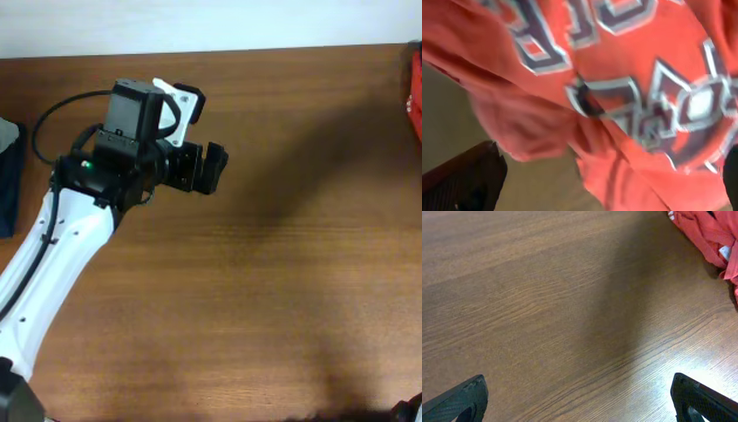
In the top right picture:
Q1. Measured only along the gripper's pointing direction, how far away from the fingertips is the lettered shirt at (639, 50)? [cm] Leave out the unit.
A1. 4.8

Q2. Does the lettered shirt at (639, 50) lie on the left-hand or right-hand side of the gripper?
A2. right

